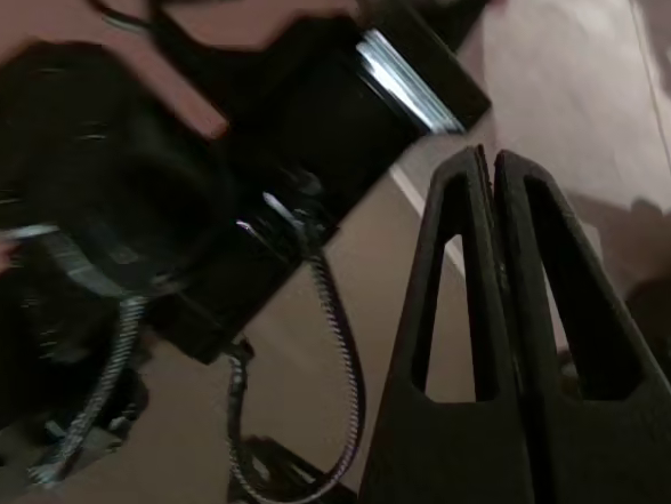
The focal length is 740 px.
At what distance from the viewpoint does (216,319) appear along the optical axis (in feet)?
0.886

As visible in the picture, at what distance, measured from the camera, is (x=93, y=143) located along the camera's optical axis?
217 millimetres

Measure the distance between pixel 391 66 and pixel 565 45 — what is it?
0.448 meters

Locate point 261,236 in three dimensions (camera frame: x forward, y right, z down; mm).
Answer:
(271, -25, -6)

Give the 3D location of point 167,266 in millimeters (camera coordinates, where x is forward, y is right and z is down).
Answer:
(251, -54, 4)

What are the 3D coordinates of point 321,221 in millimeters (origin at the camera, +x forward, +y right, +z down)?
(273, -4, -12)

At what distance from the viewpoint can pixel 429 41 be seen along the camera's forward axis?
0.243 metres

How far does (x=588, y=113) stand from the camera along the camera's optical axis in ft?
2.253

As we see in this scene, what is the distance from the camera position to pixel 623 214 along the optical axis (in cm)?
77.2

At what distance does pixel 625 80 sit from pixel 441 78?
1.434ft

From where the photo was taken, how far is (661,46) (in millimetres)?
554

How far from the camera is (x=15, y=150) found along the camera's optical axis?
0.217 meters

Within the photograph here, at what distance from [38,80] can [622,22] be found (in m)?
0.490

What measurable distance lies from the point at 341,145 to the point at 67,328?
111 mm

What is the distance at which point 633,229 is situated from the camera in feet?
2.545

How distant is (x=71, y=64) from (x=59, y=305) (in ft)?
0.258

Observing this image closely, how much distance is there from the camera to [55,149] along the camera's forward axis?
0.710ft

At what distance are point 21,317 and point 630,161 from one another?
59.6 centimetres
